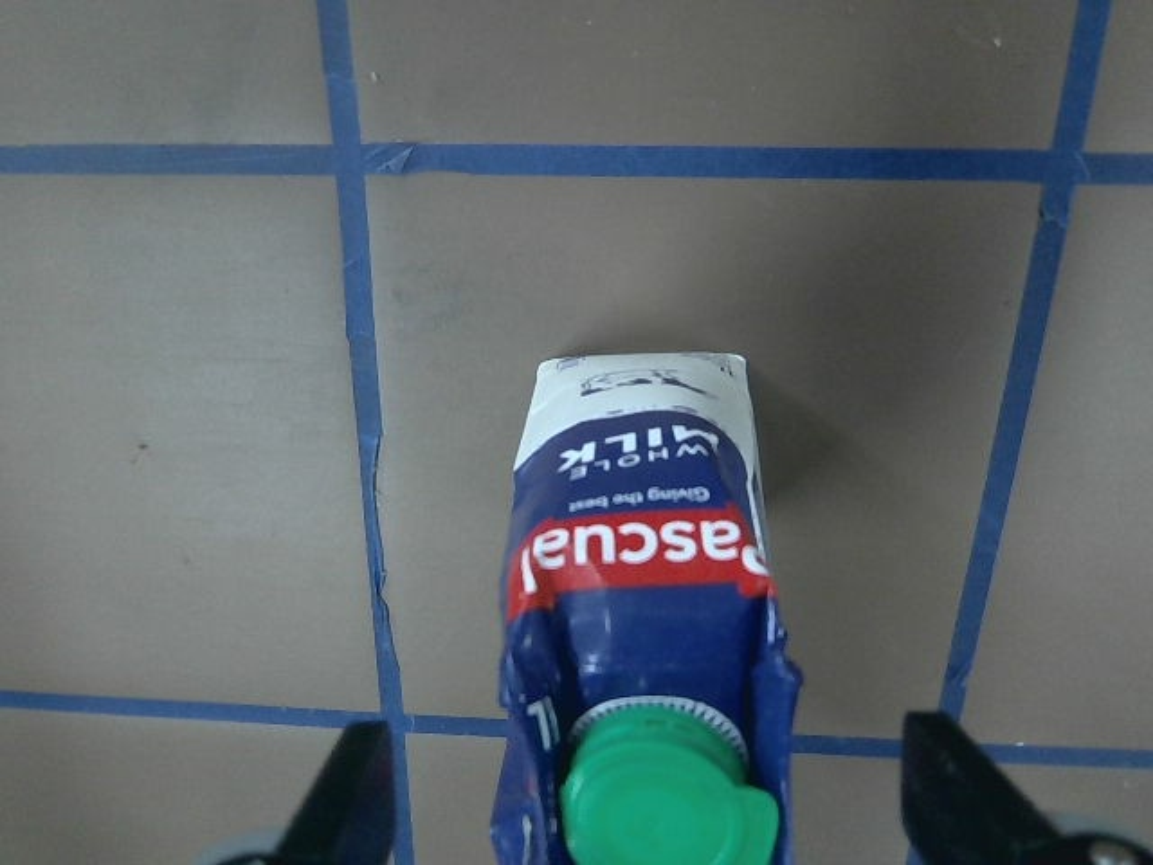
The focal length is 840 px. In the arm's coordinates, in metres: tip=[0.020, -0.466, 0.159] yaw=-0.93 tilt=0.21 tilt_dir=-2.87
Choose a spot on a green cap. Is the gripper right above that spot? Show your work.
Green cap: at (654, 793)
Where the gripper would land: (641, 734)
Error right in the image ≈ 0.002 m
Error up in the image ≈ 0.008 m, after correcting for the viewing angle (in raw pixels, the point is below the landing spot)
Image right, in the arm's axes = (cos(yaw), sin(yaw)) = (cos(-0.93), sin(-0.93)) = (0.598, -0.802)
Image up, in the arm's axes = (-sin(yaw), cos(yaw)) = (0.802, 0.598)
Move = error right × image right + error up × image up = 0.002 × (0.598, -0.802) + 0.008 × (0.802, 0.598) = (0.008, 0.003) m
New position = tip + move = (0.020, -0.466) + (0.008, 0.003) = (0.028, -0.463) m
Length of the move = √(0.008² + 0.003²) = 0.009 m
Lined up (within 0.02 m)? 0.009 < 0.02, so yes
